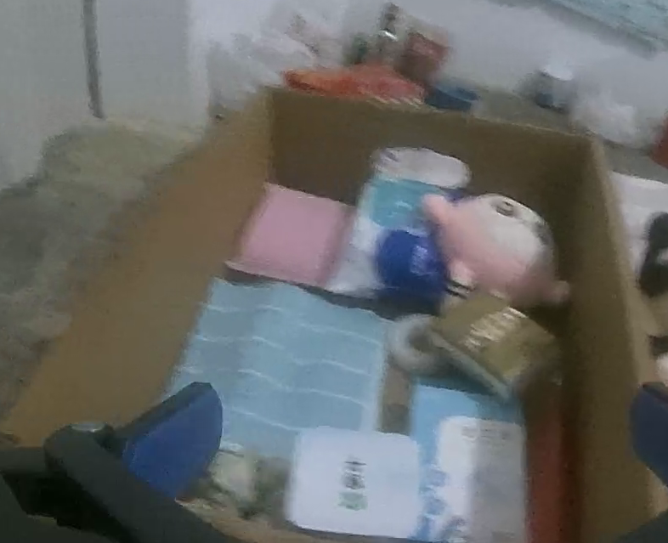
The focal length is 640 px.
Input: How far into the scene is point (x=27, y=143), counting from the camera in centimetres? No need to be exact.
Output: 134
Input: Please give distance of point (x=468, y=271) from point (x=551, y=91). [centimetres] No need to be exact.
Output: 150
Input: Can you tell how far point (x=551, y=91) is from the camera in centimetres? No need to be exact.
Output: 172
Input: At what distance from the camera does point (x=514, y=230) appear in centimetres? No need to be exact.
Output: 43
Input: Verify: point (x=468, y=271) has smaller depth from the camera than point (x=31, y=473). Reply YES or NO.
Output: NO
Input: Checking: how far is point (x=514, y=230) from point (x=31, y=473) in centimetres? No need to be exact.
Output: 39
